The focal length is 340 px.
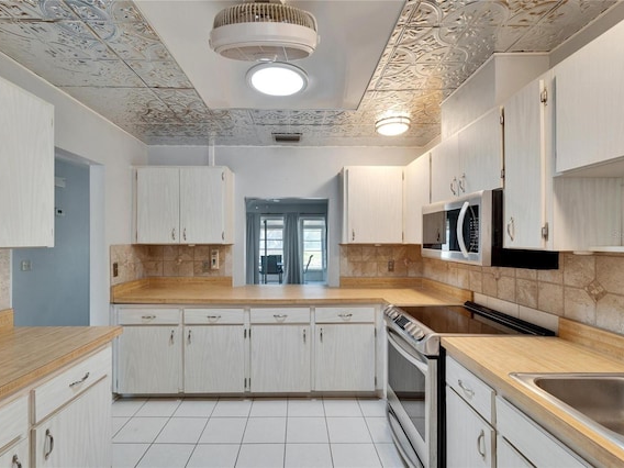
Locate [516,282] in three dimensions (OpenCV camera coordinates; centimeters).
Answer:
(124, 30, 214)

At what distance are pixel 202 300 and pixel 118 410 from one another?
1.08m

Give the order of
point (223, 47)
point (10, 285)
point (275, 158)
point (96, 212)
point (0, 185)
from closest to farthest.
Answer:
1. point (223, 47)
2. point (0, 185)
3. point (10, 285)
4. point (96, 212)
5. point (275, 158)

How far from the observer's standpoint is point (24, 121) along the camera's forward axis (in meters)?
1.52

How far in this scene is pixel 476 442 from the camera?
57.0 inches

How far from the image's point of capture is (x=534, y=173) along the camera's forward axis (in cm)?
149

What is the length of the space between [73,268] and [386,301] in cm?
345

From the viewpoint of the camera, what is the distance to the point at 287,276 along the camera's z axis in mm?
6117

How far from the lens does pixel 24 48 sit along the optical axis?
1737 mm

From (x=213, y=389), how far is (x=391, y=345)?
5.02ft

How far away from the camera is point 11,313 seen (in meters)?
1.83

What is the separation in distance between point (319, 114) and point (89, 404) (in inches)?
91.8

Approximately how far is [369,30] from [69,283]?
4.07 meters

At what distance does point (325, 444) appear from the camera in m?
2.31

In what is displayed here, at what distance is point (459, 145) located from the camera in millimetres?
2128

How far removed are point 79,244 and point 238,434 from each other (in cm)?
285

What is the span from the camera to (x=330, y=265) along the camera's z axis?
3.62 meters

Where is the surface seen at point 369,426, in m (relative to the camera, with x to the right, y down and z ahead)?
(0.42, 1.40, 2.52)

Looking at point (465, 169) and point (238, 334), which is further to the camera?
point (238, 334)

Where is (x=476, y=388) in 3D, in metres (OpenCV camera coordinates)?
(0.68, 0.65, 1.47)

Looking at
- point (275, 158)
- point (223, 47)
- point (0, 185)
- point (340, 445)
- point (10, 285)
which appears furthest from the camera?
point (275, 158)

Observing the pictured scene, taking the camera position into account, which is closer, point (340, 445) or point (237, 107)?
point (237, 107)

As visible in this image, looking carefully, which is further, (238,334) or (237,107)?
(238,334)
